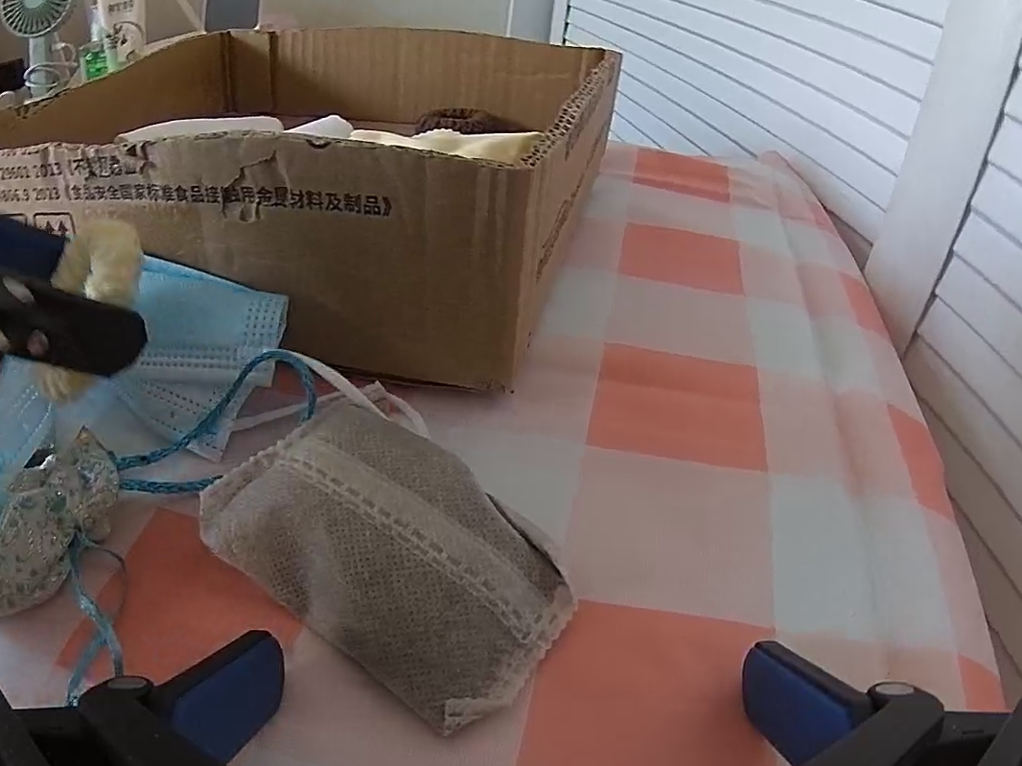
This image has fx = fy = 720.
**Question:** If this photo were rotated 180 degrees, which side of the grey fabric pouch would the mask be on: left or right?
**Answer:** right

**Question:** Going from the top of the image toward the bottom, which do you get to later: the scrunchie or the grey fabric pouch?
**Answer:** the grey fabric pouch

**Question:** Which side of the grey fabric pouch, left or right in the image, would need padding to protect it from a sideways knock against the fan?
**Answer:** left

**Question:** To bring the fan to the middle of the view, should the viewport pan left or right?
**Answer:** left

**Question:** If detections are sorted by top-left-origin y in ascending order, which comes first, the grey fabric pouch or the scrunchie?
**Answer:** the scrunchie

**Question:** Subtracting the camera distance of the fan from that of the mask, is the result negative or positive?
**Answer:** negative

